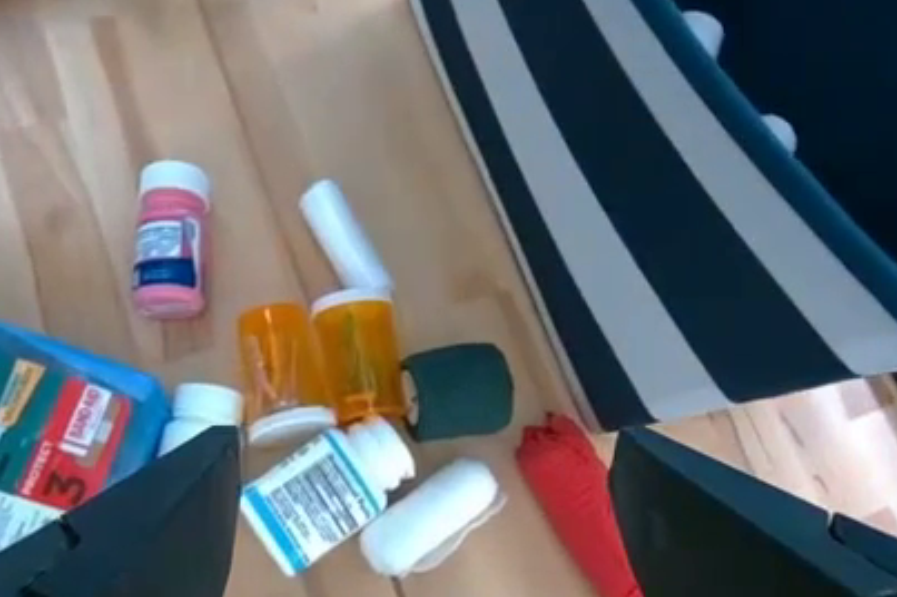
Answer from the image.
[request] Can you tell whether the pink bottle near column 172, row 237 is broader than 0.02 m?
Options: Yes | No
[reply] Yes
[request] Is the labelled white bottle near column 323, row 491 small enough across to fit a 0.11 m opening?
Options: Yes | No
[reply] Yes
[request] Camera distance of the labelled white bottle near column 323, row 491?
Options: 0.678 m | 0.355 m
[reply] 0.355 m
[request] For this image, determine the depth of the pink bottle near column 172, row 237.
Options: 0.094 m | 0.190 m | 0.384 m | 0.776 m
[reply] 0.384 m
